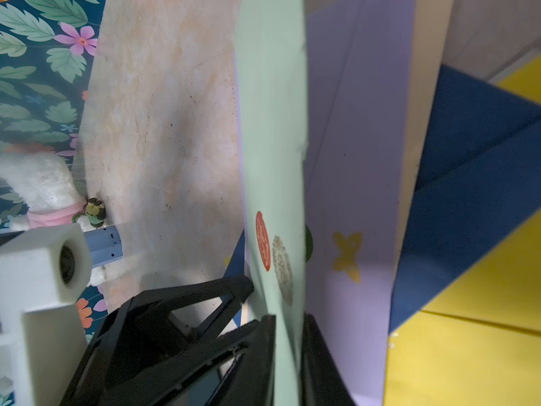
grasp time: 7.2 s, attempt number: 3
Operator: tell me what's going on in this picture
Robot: a black gripper is holding a flat mint piece with printed spots over a pile of flat, paper-like items in several colors. the pile rests on a mottled beige surface, with a flowery fabric off to the left. a white device with a round dark hole is in the lower left corner.
Operator: If you stretched a string from the navy envelope at (490, 158) straight to the spot at pixel (466, 296), how long would it be? Use cm. Digits only.
Robot: 5.2
Operator: What's the camera's distance to the navy envelope at (490, 158)? Use cm. Digits only.
Robot: 8.0
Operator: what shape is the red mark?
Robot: it's a long, narrow oval.
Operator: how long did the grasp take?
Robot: the grasp took 7.2 s.
Operator: Estimate the distance from the camera to the spot at pixel (205, 32). Use cm. Digits only.
Robot: 18.0
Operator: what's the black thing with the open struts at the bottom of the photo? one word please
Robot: gripper
Operator: Quick one: depth of the spot at pixel (466, 296)? Use cm. Digits only.
Robot: 9.1
